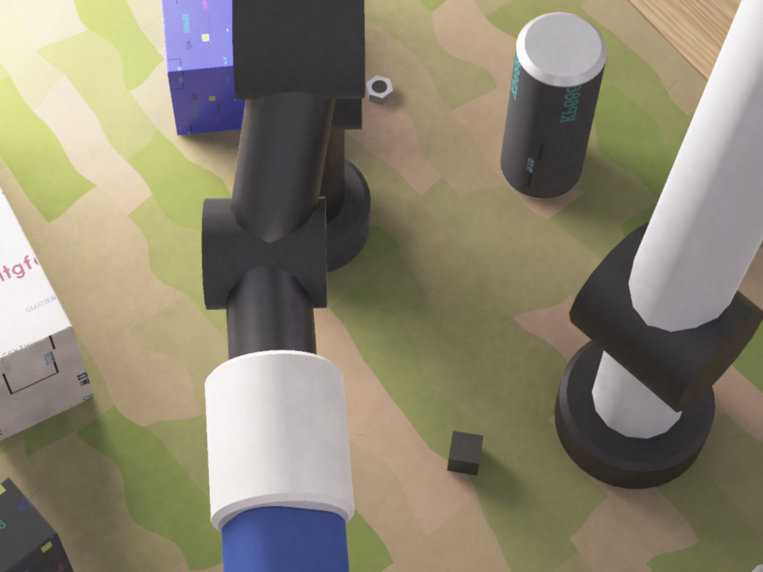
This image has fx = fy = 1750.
Q: What's the distance from my viewpoint to the block seen at <465, 453>?
A: 101.9 centimetres.
Q: Is the nut seen at <379, 83> in excess of 68 centimetres from the lens? Return a boolean.
A: True
Q: How far back from the lens is the can seen at <551, 104>?
A: 102.5 centimetres.
Q: Along the viewing direction, how far away is point <49, 208>?
A: 111.5 centimetres.
Q: For point <311, 68> and point <637, 480>, which is farther from the camera?
A: Point <637, 480>.
Q: How far off is point <56, 336> from whoever took this picture?
A: 97.0 centimetres.
